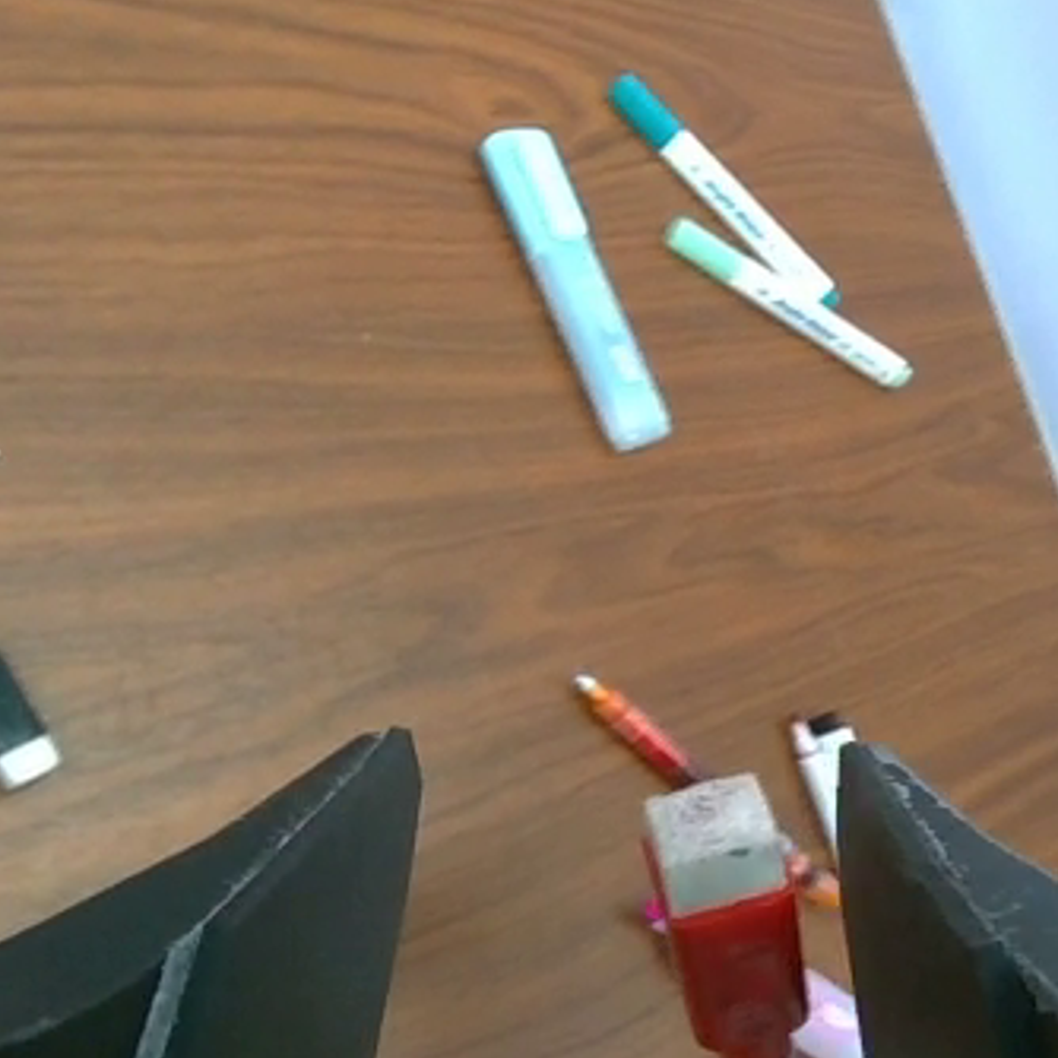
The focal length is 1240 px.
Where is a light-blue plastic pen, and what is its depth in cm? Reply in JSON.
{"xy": [521, 159], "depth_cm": 41.9}
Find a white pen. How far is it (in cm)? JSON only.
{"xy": [641, 106], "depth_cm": 47.2}
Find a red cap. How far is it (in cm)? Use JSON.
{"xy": [739, 951], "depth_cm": 11.9}
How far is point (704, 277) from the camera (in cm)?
47.9
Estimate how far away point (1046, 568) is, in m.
0.561
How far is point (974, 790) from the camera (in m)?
0.486
